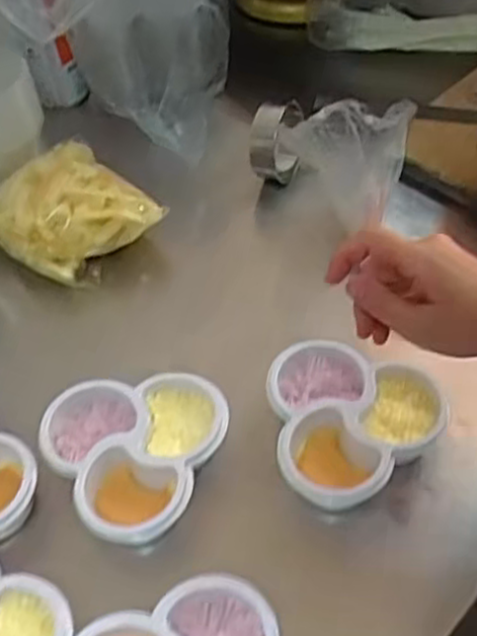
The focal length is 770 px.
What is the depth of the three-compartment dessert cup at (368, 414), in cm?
61.5
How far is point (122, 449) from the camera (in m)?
0.584
